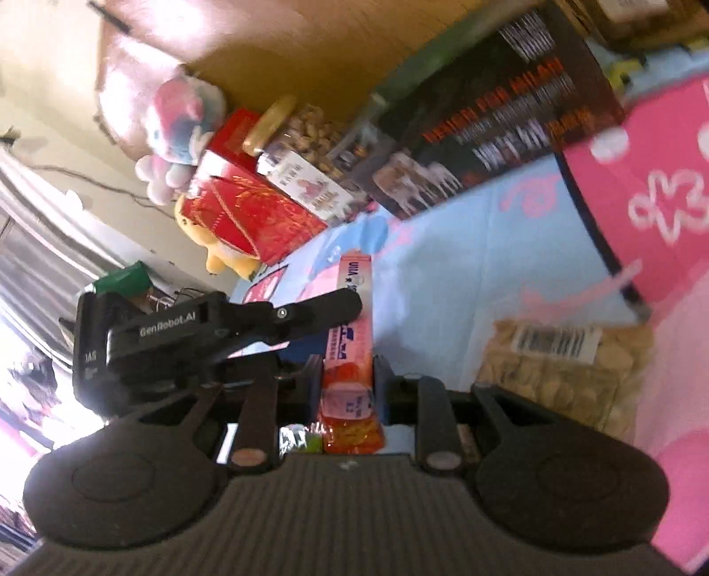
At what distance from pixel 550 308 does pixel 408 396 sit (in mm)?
77

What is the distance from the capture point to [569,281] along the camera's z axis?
11.7 cm

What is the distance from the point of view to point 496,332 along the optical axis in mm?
134

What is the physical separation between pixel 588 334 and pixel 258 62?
1.543 feet

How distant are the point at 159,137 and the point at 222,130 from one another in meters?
0.11

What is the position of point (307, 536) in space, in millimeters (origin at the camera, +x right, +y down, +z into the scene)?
(-5, 37, 38)

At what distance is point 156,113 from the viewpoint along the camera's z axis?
369mm

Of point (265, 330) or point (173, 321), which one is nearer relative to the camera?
point (173, 321)

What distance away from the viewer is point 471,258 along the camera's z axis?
7.00 inches

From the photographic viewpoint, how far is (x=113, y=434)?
0.173 feet

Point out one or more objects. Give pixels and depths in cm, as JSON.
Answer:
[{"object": "orange snack packet", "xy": [355, 437], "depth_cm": 12.5}, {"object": "blue cartoon-pig blanket", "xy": [465, 274], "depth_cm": 17.6}]

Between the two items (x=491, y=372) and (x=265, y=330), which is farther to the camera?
(x=265, y=330)

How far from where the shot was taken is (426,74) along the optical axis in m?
0.15

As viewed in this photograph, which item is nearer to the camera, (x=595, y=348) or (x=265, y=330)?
(x=595, y=348)

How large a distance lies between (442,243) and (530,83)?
116 millimetres

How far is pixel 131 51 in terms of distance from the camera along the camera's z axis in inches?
14.18

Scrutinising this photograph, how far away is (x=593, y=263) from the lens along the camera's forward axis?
0.11 meters

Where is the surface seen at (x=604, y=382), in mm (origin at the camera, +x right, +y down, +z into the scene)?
(83, 31, 78)
